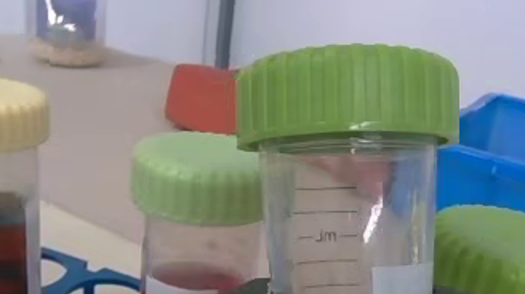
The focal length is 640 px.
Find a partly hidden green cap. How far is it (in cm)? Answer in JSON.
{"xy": [340, 88], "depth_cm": 7.7}
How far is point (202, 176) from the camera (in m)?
0.136
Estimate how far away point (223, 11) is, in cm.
98.0
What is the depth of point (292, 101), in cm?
8.0
